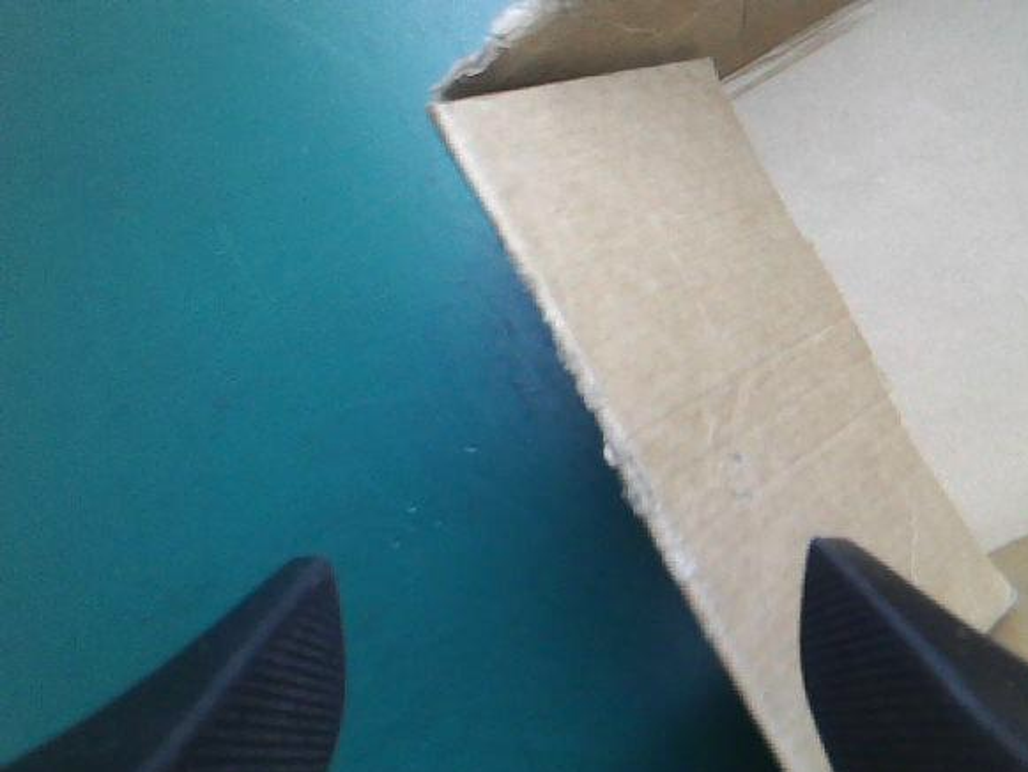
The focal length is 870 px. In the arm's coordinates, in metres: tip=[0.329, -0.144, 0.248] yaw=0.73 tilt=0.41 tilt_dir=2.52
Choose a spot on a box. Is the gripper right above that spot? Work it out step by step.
Box: at (816, 234)
Spot straight below the gripper: (613, 495)
Offset right in the image: about 0.067 m
Offset up in the image: about 0.082 m
Image right, in the arm's axes = (cos(yaw), sin(yaw)) = (cos(0.73), sin(0.73)) = (0.745, 0.667)
Image up, in the arm's axes = (-sin(yaw), cos(yaw)) = (-0.667, 0.745)
Move = offset right * image right + offset up * image up = 0.067 * (0.745, 0.667) + 0.082 * (-0.667, 0.745) = (-0.005, 0.106) m
New position = tip + move = (0.329, -0.144) + (-0.005, 0.106) = (0.324, -0.038) m
Length of the move = sqrt((-0.005)^2 + 0.106^2) = 0.106 m
Lined up (within 0.02 m)? 0.106 >= 0.02, so no
